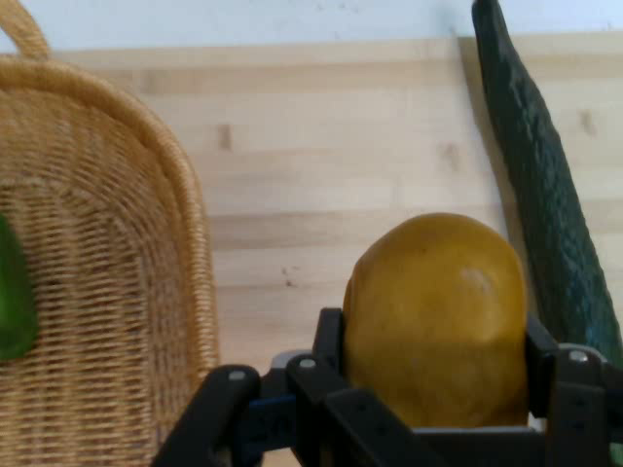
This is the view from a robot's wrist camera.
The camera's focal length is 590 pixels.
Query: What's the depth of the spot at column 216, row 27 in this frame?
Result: around 450 millimeters
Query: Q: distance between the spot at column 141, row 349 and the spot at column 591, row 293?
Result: around 256 millimeters
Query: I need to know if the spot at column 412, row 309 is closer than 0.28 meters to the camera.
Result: yes
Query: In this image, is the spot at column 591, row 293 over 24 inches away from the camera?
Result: no
